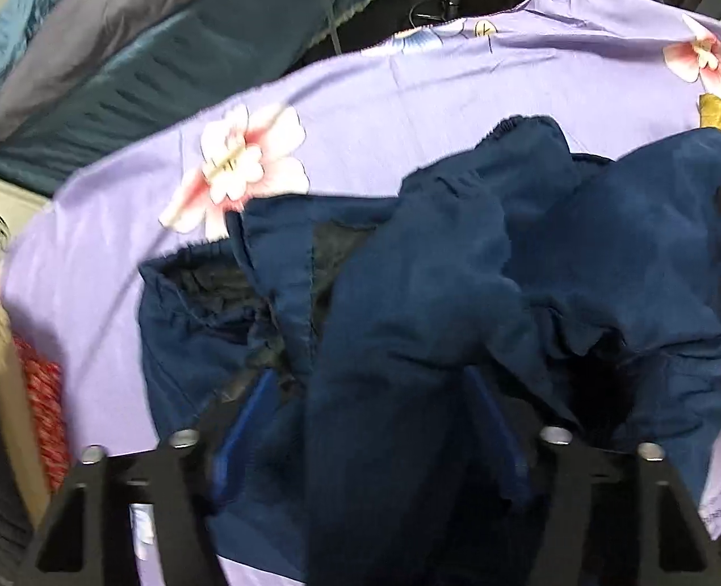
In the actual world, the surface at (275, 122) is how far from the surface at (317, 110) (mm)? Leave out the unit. 44
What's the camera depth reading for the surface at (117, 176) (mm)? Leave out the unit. 342
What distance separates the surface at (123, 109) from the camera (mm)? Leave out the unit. 758
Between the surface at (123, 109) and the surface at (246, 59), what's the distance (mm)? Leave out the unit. 432
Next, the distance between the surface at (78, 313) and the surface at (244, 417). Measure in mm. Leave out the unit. 422
